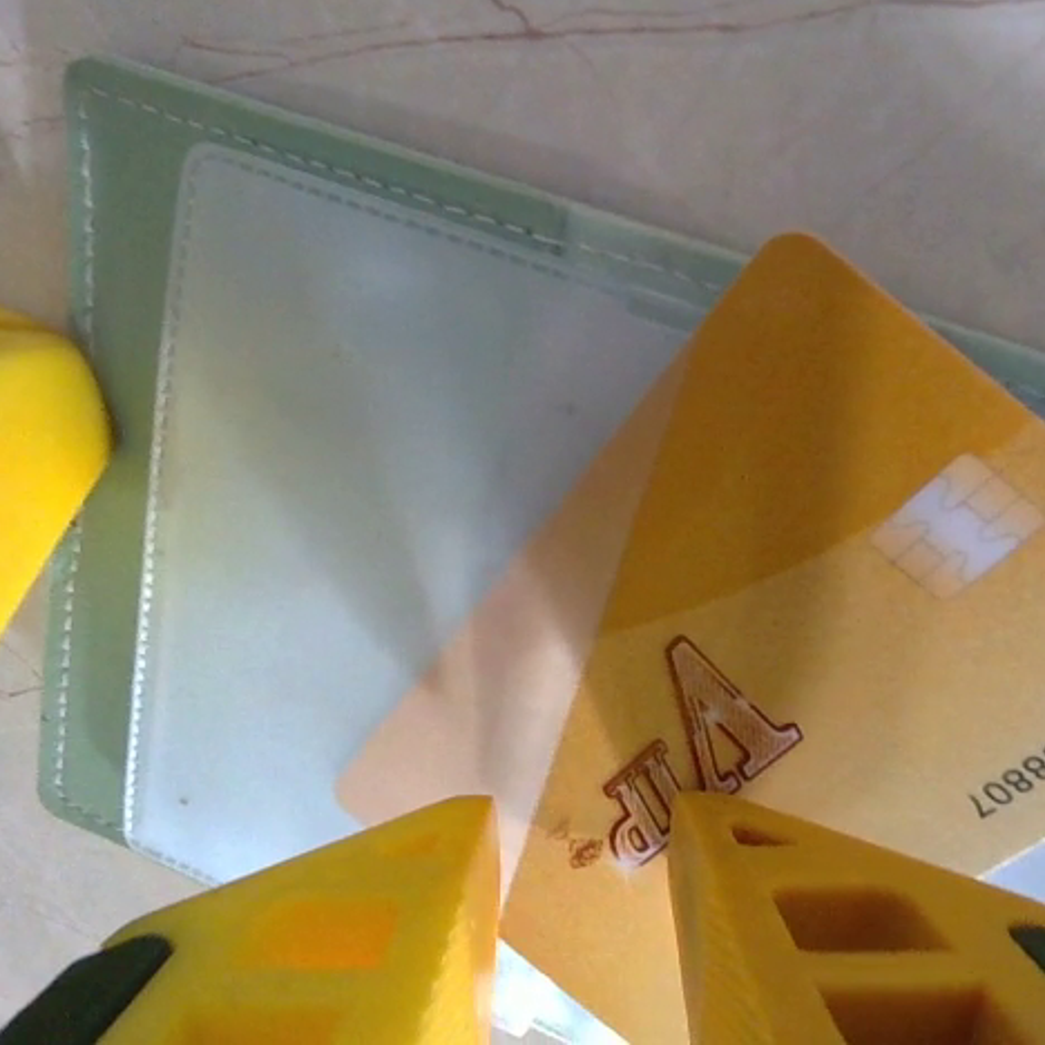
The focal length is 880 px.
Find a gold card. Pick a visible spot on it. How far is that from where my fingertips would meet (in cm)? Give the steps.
Where the fingertips would meet: at (584, 843), depth ≈ 9.3 cm
Gold card: at (876, 615), depth ≈ 7.3 cm
Ahead = object depth - fingertip depth = 7.3 - 9.3 = -2.0 cm
Right of the fingertips ≈ 2.4 cm
Down from the fingertips ≈ -2.6 cm
Distance = sqrt(ahead^2 + right^2 + down^2) = sqrt((-2.0)^2 + 2.4^2 + (-2.6)^2) = 4.1 cm
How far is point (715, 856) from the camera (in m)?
0.074
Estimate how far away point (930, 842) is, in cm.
8.1
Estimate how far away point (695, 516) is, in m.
0.077
